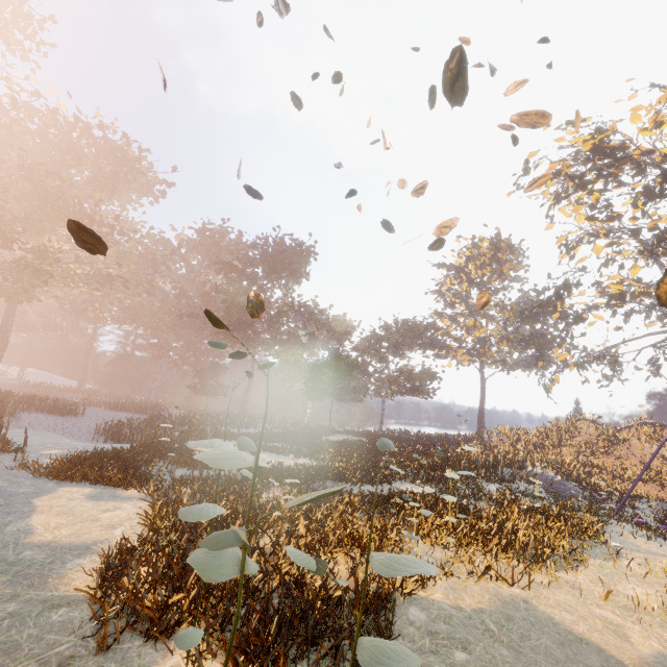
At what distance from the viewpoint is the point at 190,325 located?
57969 mm

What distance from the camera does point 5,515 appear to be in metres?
6.81

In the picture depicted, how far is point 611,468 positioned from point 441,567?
90.6ft

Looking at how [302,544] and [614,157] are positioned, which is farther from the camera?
[614,157]

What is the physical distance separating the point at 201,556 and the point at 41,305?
76.4m

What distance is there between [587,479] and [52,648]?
1119 inches

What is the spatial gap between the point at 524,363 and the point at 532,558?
53.5m

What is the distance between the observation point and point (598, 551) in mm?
7656

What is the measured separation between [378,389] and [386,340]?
11.0 metres

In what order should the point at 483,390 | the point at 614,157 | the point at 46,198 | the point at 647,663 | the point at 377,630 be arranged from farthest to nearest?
1. the point at 483,390
2. the point at 46,198
3. the point at 614,157
4. the point at 647,663
5. the point at 377,630

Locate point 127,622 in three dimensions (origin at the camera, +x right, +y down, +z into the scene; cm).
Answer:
(-233, 328, 378)

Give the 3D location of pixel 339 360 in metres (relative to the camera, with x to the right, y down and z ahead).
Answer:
(0.65, 3.02, 37.91)

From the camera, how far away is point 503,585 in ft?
20.1

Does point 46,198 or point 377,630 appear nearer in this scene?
point 377,630

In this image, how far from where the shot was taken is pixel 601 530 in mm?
9656

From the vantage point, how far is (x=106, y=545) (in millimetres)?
5961

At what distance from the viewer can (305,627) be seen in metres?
4.16

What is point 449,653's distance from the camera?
4.18 metres

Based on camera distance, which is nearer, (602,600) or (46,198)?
(602,600)

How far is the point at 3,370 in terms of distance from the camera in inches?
2657

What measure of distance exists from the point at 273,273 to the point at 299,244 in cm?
547

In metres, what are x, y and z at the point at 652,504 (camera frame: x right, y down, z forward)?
(17.55, 9.42, 18.33)

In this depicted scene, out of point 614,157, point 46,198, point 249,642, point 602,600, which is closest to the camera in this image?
point 249,642
